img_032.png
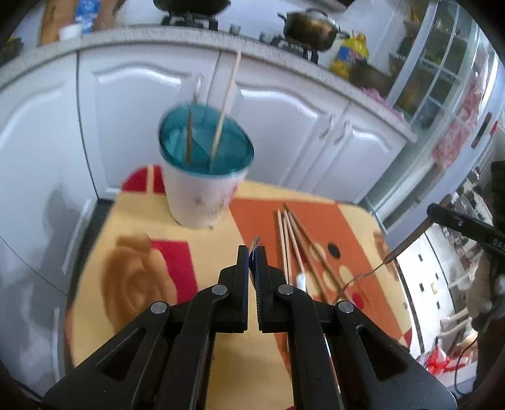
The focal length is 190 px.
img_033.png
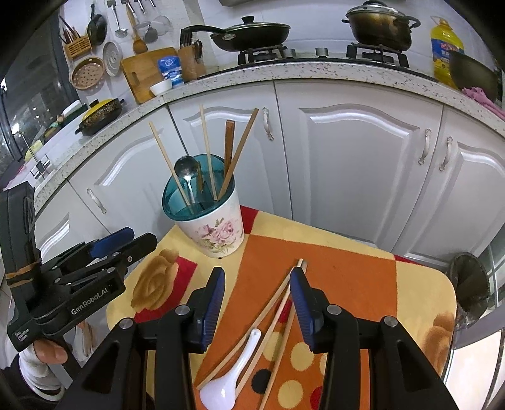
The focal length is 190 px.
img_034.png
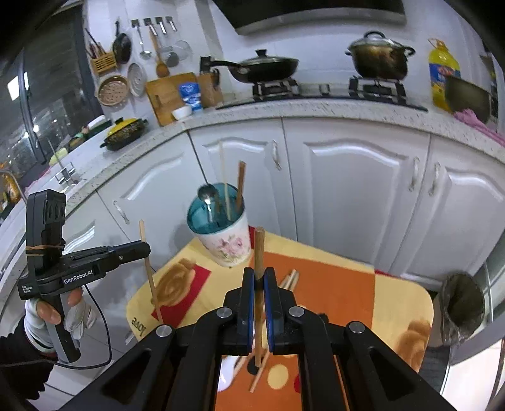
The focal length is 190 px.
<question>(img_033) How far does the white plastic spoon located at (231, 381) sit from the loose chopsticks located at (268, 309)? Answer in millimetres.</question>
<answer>118</answer>
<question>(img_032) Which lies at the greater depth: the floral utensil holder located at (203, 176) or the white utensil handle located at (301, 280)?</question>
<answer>white utensil handle</answer>
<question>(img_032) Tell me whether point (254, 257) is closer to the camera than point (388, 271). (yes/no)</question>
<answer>Yes</answer>
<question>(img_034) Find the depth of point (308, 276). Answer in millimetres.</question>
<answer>354</answer>
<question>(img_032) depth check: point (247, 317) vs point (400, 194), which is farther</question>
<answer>point (400, 194)</answer>
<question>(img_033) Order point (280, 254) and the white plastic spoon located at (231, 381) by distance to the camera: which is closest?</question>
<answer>white plastic spoon located at (231, 381)</answer>
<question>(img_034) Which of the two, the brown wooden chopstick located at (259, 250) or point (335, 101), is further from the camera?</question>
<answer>point (335, 101)</answer>
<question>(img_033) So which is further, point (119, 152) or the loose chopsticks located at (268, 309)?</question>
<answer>point (119, 152)</answer>
